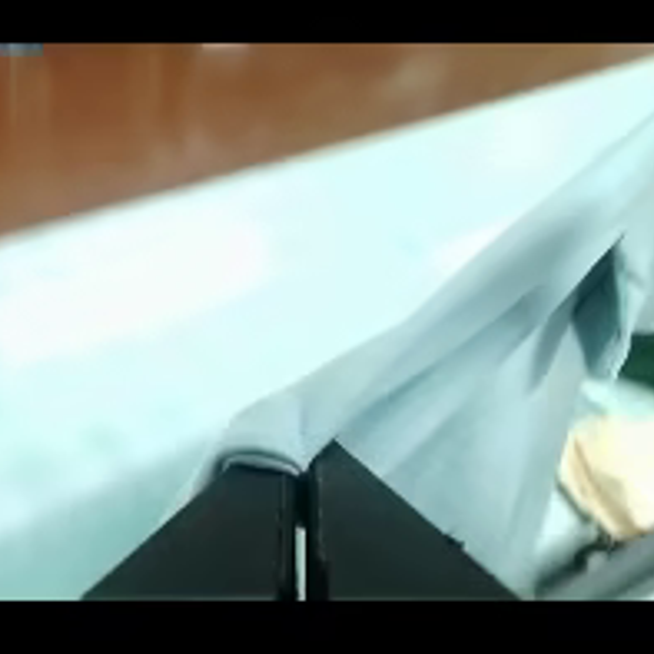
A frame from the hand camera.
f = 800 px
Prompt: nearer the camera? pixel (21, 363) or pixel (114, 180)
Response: Pixel (21, 363).

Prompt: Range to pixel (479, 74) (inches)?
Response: Approximately 59.3 in.

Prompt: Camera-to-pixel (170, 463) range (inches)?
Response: Approximately 31.0 in.

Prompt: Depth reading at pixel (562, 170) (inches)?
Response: Approximately 53.8 in.

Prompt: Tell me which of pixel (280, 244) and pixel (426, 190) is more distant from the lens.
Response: Pixel (426, 190).

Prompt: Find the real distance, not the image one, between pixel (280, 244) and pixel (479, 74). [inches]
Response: Approximately 26.7 in.

